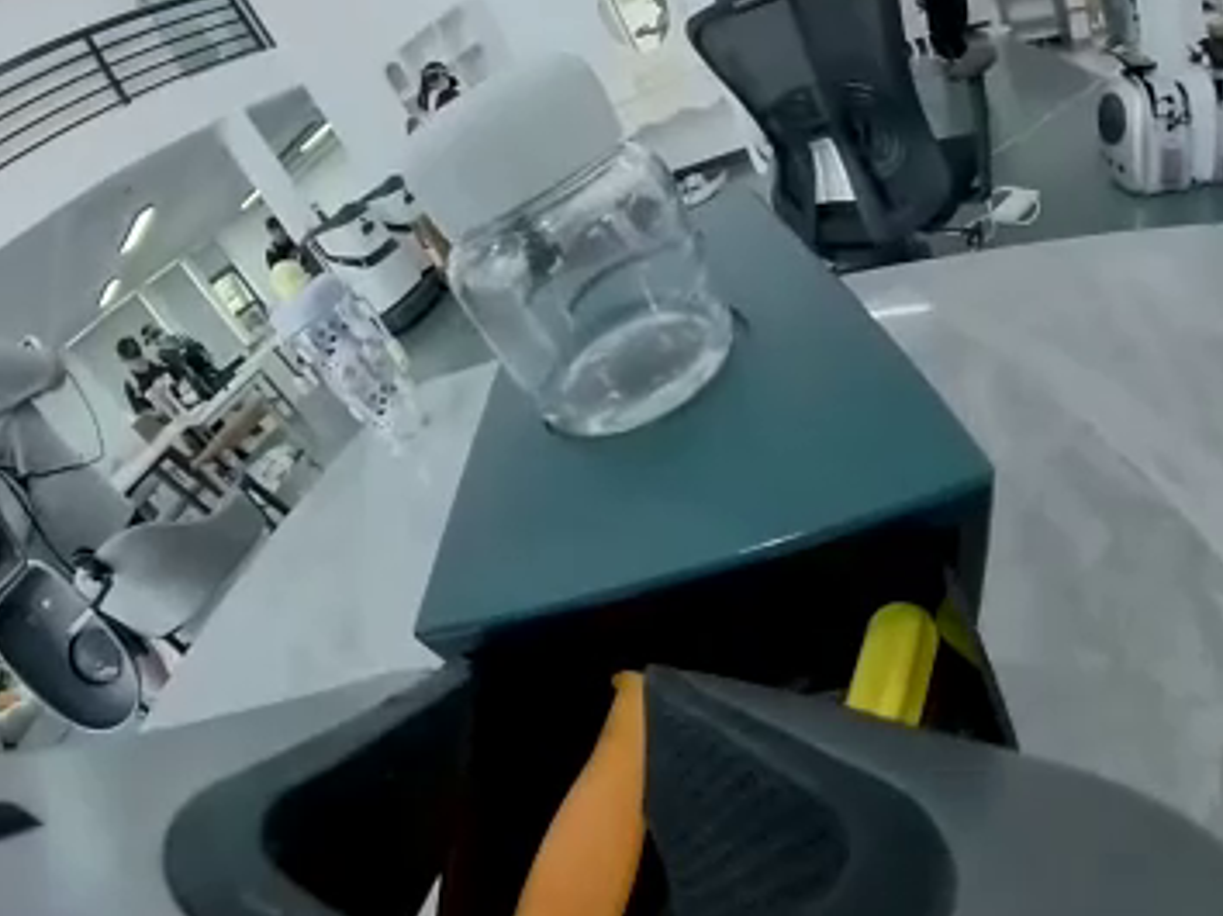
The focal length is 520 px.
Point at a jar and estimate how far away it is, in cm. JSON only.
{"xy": [582, 274], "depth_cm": 13.7}
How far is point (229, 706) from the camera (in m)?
0.37
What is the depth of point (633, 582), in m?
0.12
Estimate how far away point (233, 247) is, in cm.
508.6
